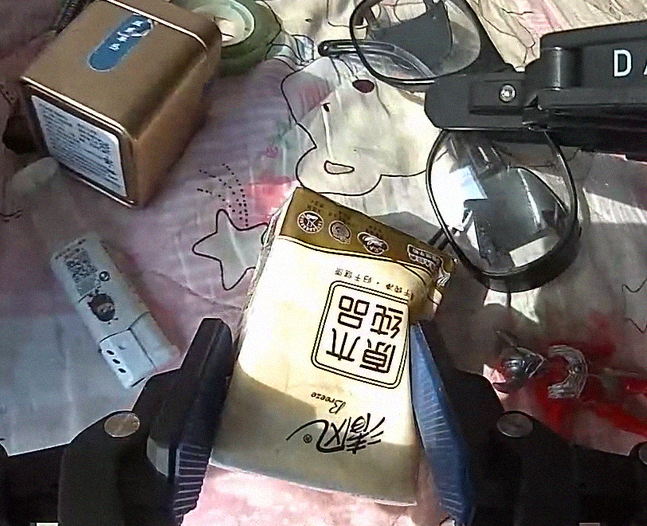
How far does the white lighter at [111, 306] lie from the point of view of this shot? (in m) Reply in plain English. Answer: The range from the camera to the white lighter at [111, 306] is 0.136m.
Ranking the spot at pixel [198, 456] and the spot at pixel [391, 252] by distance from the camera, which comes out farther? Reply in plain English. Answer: Of the spot at pixel [198, 456] and the spot at pixel [391, 252], the one with the larger depth is the spot at pixel [391, 252].
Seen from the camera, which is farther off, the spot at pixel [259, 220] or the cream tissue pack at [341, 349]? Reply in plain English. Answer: As for the spot at pixel [259, 220] and the cream tissue pack at [341, 349], the farther away is the spot at pixel [259, 220].
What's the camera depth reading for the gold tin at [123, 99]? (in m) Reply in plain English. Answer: The distance between the camera and the gold tin at [123, 99] comes out to 0.121m.
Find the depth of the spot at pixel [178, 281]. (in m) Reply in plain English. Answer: The z-distance from the camera to the spot at pixel [178, 281] is 0.152m.
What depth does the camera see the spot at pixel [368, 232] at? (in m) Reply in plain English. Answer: Measured from the camera, the spot at pixel [368, 232] is 0.124m away.
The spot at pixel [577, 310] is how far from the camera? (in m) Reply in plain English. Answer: The spot at pixel [577, 310] sits 0.189m from the camera.
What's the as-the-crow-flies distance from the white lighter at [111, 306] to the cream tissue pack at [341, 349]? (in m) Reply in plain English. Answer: From the white lighter at [111, 306] to the cream tissue pack at [341, 349] it is 0.072m.
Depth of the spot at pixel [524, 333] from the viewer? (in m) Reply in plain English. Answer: The scene depth at the spot at pixel [524, 333] is 0.178m.
